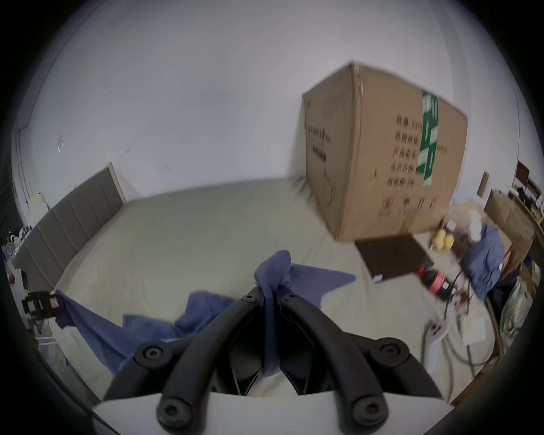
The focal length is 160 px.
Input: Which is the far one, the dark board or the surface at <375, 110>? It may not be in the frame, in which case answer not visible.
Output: The dark board
